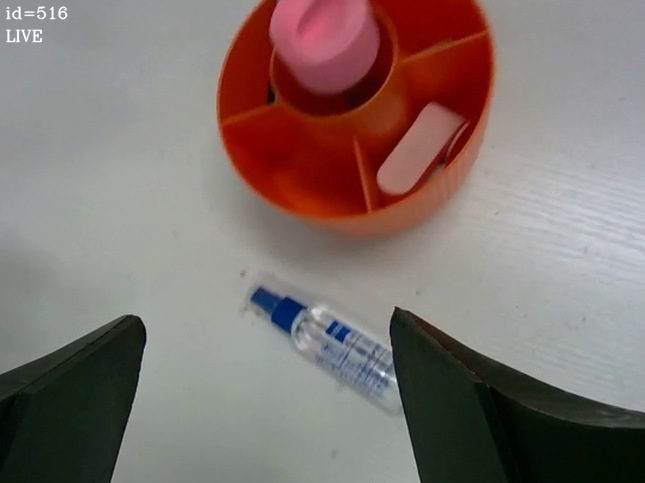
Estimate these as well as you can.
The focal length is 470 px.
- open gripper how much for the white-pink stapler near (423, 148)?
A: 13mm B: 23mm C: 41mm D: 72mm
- B
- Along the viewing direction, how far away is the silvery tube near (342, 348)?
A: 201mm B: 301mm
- B
